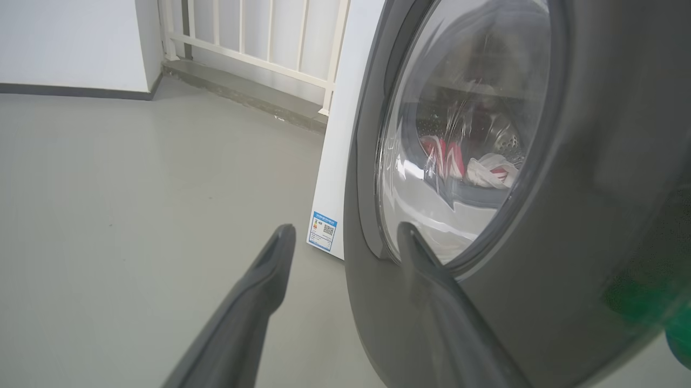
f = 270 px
### which of the white railing at (243, 57) and the bare grey floor at (135, 178) does the camera see from farther away
[A] the bare grey floor [B] the white railing
B

### Identify the one closer to the camera: pixel (312, 336) or pixel (230, 77).
[A] pixel (312, 336) [B] pixel (230, 77)
A

### Calculate the distance from the bare grey floor at (135, 178) to pixel (118, 246).
[A] 314 millimeters [B] 506 millimeters
A

